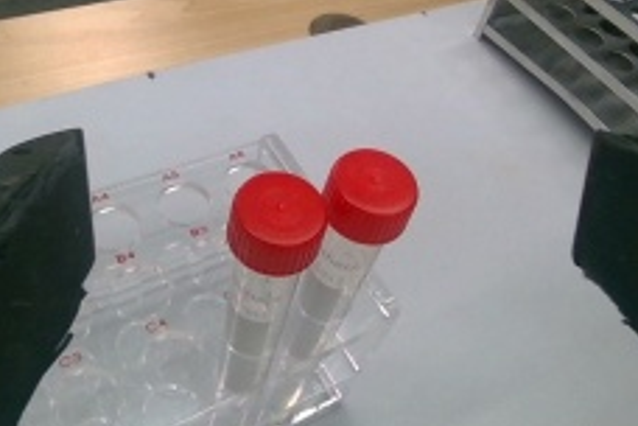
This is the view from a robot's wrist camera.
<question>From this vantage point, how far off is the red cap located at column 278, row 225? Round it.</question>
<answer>Looks like 13 centimeters.</answer>
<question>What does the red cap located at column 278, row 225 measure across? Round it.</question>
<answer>It measures about 2 centimeters.</answer>
